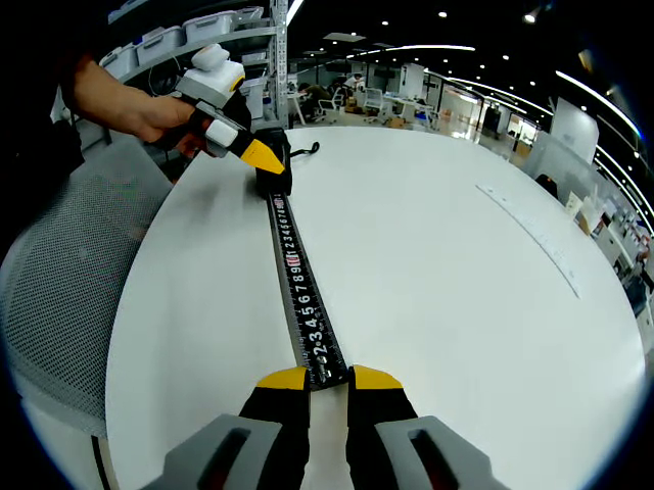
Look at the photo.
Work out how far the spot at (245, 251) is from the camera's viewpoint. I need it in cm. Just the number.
19
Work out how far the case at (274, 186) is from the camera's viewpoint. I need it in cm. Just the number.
25
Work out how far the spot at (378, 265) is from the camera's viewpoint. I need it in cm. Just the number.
19
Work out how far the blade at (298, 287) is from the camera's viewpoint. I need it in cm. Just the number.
15
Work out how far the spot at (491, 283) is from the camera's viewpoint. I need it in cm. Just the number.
17
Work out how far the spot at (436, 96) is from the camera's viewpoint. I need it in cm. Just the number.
364
